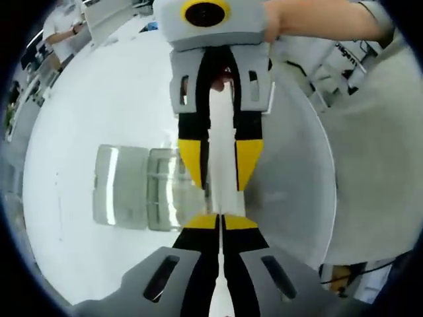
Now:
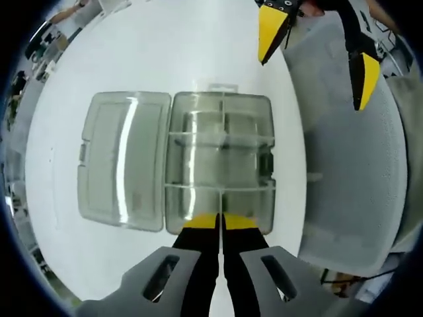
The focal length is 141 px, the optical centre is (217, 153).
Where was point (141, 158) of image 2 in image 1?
[133, 187]
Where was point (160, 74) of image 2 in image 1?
[141, 127]
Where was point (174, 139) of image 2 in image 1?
[151, 176]
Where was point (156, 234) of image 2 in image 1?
[143, 236]
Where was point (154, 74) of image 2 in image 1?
[137, 127]
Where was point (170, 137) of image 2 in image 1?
[148, 175]
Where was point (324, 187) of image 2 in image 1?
[260, 203]
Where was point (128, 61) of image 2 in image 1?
[117, 112]
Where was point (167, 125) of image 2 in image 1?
[147, 169]
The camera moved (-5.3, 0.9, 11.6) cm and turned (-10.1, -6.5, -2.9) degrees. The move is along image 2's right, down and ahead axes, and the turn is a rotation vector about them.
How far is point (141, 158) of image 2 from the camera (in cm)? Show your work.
Same point in image 1: (133, 187)
Lens distortion: too large to triangulate
Depth ~ 14.6 cm
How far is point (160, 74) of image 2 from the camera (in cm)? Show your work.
Same point in image 1: (141, 127)
Lens distortion: too large to triangulate
Depth ~ 21.0 cm
